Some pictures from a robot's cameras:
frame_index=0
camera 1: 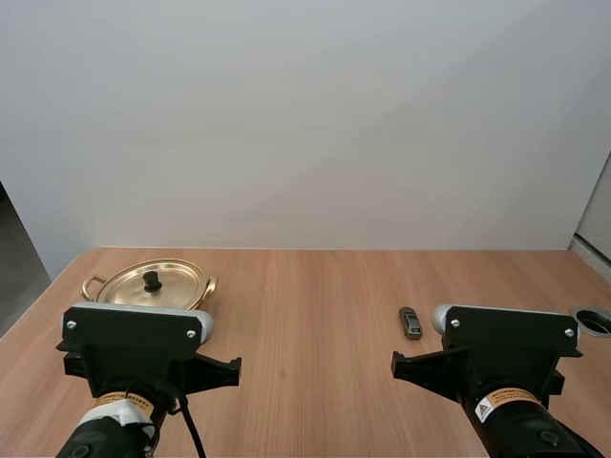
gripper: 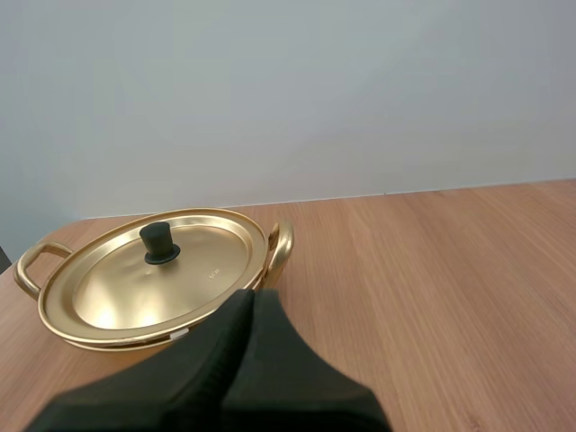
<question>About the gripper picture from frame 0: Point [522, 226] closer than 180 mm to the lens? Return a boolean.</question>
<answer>False</answer>
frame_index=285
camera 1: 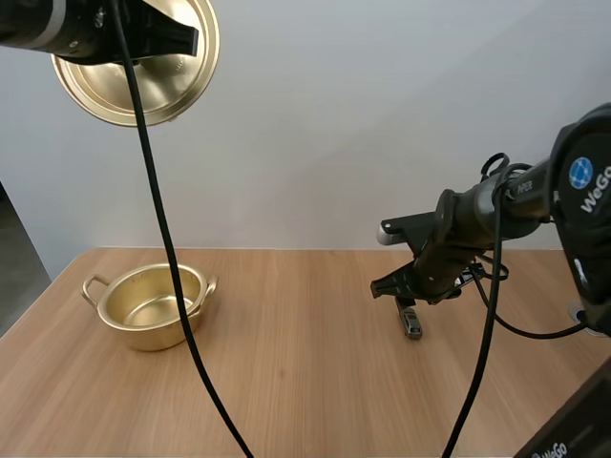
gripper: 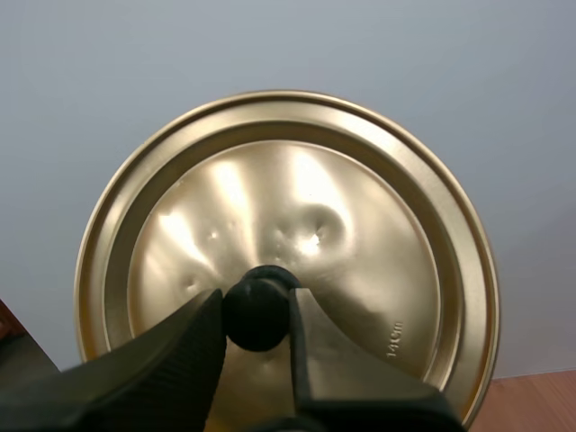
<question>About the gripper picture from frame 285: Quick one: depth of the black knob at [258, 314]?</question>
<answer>121 mm</answer>
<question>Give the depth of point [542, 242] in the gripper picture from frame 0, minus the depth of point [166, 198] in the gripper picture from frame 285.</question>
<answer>197 mm</answer>
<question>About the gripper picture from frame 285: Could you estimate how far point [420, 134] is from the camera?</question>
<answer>364 mm</answer>
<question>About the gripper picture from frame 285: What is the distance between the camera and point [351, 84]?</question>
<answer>340 mm</answer>
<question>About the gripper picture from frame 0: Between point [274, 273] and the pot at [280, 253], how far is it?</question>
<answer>15 mm</answer>
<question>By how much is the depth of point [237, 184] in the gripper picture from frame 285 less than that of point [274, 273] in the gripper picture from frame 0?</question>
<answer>81 mm</answer>
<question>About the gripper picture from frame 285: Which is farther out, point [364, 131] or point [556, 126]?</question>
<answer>Point [556, 126]</answer>
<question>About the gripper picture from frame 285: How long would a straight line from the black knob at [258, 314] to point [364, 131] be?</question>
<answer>91 mm</answer>
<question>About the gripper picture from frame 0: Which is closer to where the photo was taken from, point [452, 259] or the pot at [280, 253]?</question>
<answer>The pot at [280, 253]</answer>
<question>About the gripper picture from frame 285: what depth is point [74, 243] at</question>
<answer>418 mm</answer>
